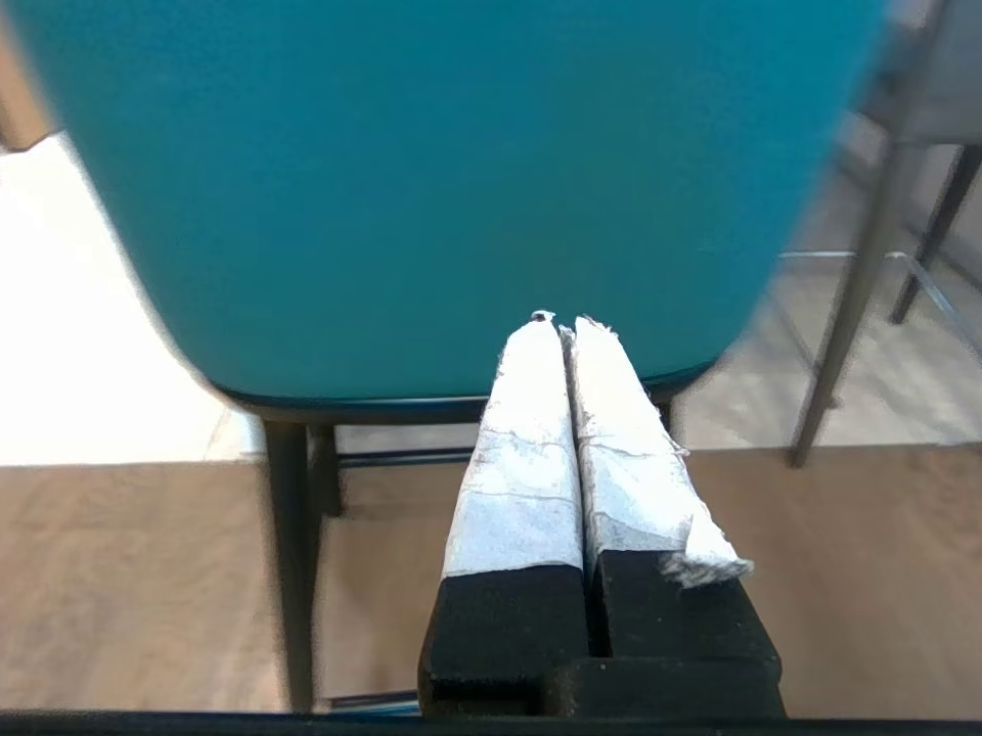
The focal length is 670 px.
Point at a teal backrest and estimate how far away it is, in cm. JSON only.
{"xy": [394, 172], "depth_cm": 27.4}
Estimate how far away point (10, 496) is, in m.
1.06
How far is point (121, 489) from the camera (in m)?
1.08
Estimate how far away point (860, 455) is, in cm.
116.0
